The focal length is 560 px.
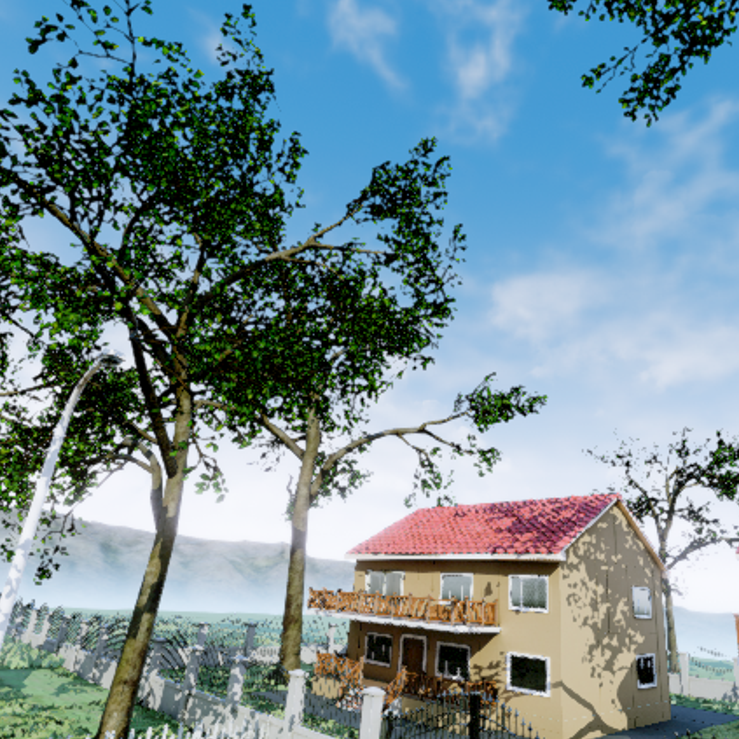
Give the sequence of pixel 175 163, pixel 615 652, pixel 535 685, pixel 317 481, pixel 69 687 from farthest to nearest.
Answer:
1. pixel 317 481
2. pixel 69 687
3. pixel 615 652
4. pixel 535 685
5. pixel 175 163

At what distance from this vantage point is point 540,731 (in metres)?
20.1

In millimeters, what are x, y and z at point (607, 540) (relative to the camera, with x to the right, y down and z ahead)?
(11142, 8005, 24567)

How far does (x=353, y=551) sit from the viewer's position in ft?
102

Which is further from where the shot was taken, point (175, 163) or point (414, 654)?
point (414, 654)

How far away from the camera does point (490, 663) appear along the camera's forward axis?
74.5 feet

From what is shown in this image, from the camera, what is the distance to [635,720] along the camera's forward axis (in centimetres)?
2286

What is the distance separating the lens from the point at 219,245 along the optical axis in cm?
2076

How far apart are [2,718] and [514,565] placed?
18684 millimetres

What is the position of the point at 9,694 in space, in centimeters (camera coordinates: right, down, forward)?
(-1345, 1244, 2272)

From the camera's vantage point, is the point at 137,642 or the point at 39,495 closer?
the point at 39,495

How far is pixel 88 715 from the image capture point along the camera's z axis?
2047cm

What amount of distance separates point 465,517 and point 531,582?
7.67m

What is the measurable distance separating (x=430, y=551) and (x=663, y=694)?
13.2 meters

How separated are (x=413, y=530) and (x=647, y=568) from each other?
40.7ft

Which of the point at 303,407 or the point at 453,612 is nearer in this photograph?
the point at 303,407

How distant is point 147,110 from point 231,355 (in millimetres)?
14372

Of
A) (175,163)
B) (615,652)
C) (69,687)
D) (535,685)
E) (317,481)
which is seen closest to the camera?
(175,163)

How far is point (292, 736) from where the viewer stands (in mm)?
15604

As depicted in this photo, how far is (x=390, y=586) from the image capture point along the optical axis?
32243mm

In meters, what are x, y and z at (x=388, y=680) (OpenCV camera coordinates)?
(1.09, 15.12, 26.66)

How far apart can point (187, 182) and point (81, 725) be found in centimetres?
1748

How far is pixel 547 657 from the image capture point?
2079cm
